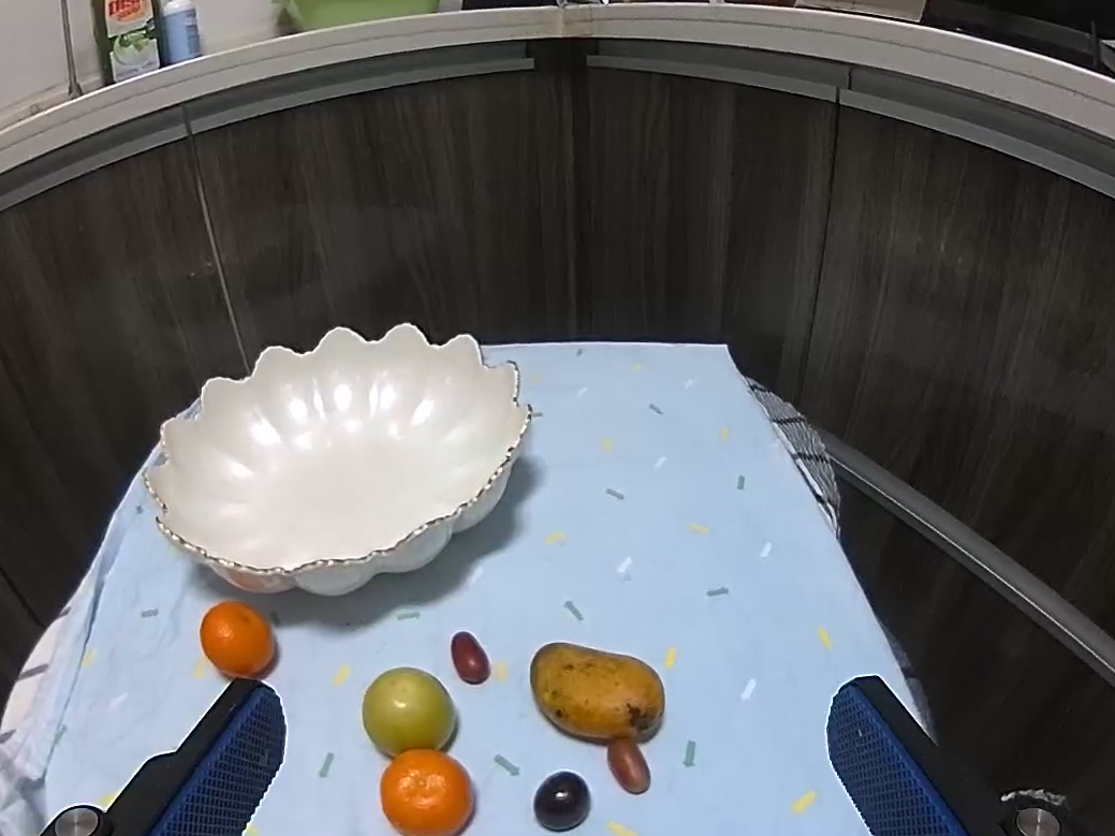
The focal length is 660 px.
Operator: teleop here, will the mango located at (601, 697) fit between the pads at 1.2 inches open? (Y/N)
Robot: N
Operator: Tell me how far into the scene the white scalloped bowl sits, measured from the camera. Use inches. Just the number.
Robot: 20.0
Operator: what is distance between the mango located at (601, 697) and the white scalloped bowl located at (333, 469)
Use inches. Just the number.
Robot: 11.8
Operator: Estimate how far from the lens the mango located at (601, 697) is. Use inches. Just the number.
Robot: 12.4
